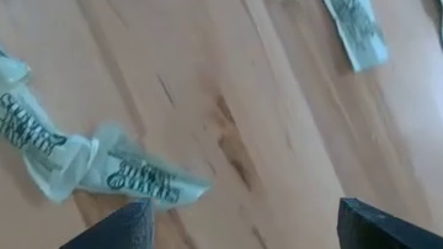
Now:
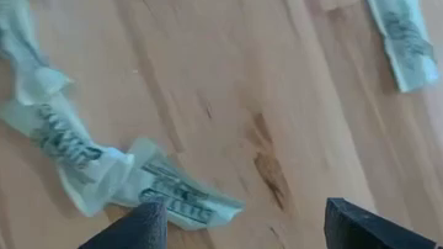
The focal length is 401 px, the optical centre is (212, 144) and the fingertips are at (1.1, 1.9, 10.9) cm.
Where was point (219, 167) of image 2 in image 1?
[184, 148]
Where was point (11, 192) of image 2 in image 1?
out of view
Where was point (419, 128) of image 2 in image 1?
[375, 106]
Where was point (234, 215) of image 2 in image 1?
[202, 193]
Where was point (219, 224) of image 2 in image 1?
[187, 203]
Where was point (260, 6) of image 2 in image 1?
out of view
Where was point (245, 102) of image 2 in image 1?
[206, 86]
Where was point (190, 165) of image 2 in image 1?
[155, 148]
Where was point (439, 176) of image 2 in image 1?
[398, 152]
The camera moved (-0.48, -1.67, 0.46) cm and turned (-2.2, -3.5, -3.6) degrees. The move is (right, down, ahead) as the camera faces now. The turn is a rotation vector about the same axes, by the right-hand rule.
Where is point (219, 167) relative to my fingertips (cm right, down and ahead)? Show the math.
Match in image 1: (184, 148)
Lens distortion: small
Without the rotation = (184, 148) rotated by (2.2, 3.5, 3.6) degrees = (209, 132)
Shift in y = 132 - 167 = -35 px
Pixels from centre = 132 - 144 = -12 px
Depth = (focal length × move down - pixels from centre × move ahead) / shift = (401 × (-1.67) - (-12) × 0.46) / (-35) = (-669.67 - (-5.52)) / (-35) = -664.15 / (-35) = 19.0 cm
Right of the camera = (x - centre x) × depth / focal length = (219 - 212) × 19.0 / 401 = 0.3 cm
Down from the camera = (y - centre y) × depth / focal length = (167 - 144) × 19.0 / 401 = 1.1 cm
Offset = (right, down, depth) - fingertips = (0.3, 1.1, 19.0) - (1.1, 1.9, 10.9) = (-0.8, -0.8, 8.1) cm
If I closed now, would that point be between the fingertips? no
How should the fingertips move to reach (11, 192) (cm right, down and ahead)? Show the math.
Match in image 1: out of view, so can't triangulate
Estimated depth ≈ 17.1 cm
Right of the camera = (x - centre x) × depth / focal length = (11 - 212) × 17.1 / 401 = -8.6 cm
Down from the camera = (y - centre y) × depth / focal length = (192 - 144) × 17.1 / 401 = 2.0 cm
Offset = (right, down, depth) - fingertips = (-8.6, 2.0, 17.1) - (1.1, 1.9, 10.9) = (-9.7, 0.1, 6.2) cm
If I closed now, would that point be between the fingertips? no
